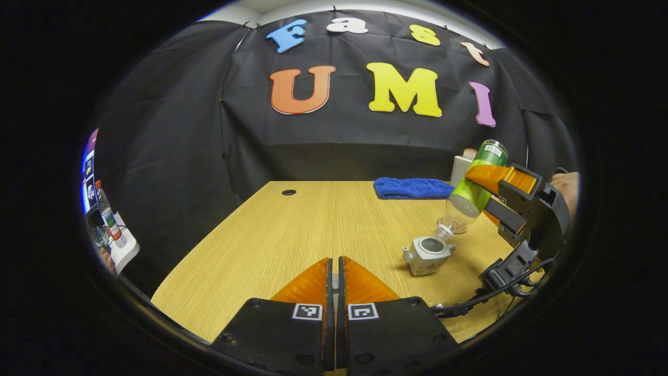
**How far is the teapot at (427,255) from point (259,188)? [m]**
approximately 0.727 m

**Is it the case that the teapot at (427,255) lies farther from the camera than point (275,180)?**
no

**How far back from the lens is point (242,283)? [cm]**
approximately 18.9 cm

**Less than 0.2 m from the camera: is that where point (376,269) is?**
no

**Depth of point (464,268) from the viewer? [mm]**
approximately 199 mm

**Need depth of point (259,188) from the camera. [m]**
approximately 0.725 m

